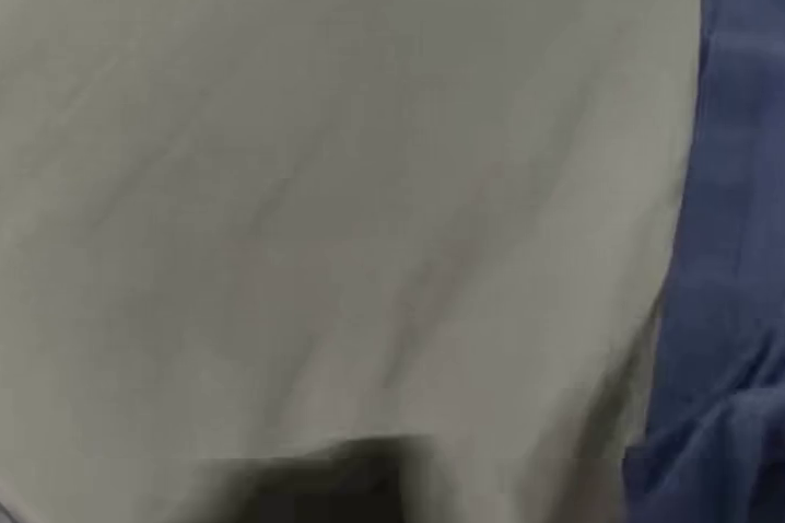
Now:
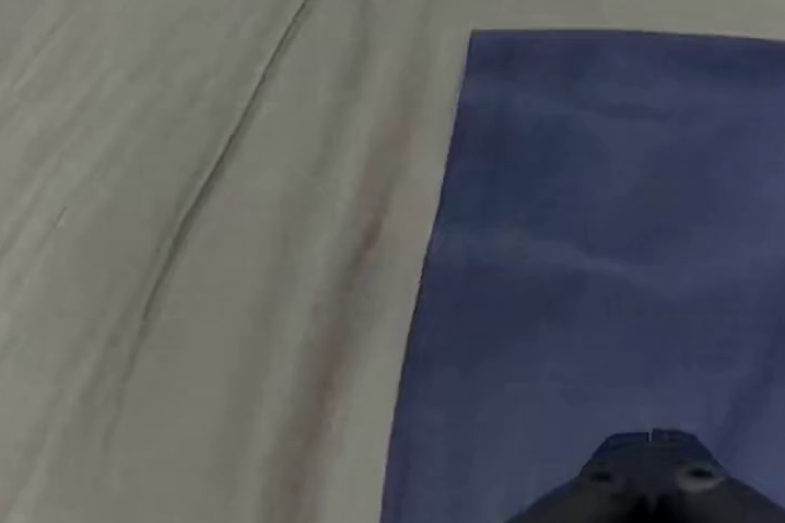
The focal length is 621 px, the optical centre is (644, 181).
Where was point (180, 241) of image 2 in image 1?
out of view
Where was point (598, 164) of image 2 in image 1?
out of view
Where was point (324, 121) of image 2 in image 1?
out of view
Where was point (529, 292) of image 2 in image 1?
out of view
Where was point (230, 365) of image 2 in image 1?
out of view
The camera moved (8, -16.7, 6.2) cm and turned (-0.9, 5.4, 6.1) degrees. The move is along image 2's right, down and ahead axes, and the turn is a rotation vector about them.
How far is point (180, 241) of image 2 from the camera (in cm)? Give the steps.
In image 1: out of view, so can't triangulate
Depth: about 20.0 cm
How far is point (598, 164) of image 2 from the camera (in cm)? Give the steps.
In image 1: out of view, so can't triangulate
Depth: about 23.5 cm
